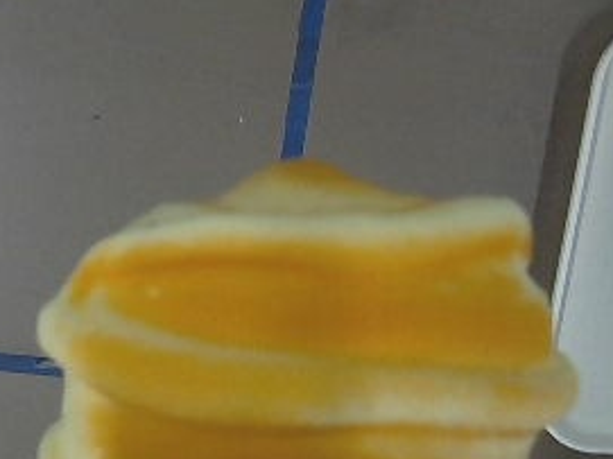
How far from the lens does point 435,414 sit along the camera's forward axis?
119mm

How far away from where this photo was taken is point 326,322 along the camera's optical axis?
0.120m

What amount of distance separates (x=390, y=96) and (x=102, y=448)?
1.319ft

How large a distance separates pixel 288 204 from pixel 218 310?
0.016m

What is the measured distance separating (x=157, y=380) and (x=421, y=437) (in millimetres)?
31

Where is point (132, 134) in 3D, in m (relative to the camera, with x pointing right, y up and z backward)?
(-0.082, 0.045, -0.495)

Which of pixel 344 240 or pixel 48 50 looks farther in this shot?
pixel 48 50

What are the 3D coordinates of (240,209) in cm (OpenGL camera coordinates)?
(-0.8, 0.2, -12.6)

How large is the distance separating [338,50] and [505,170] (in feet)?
0.328

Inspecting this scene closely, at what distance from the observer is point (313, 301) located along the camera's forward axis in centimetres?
12.0

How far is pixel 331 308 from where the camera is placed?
4.73 inches

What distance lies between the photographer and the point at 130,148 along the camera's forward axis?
496 millimetres

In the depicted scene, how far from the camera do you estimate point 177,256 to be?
0.122 metres

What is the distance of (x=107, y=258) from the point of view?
4.89 inches

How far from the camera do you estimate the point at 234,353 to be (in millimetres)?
117

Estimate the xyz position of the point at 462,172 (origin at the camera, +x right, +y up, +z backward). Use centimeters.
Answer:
(7.4, 2.6, -52.0)

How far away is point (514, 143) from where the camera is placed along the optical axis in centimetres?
51.8

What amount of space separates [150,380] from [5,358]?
16.76 inches

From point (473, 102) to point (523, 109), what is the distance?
0.024 meters

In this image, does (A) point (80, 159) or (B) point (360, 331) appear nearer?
(B) point (360, 331)
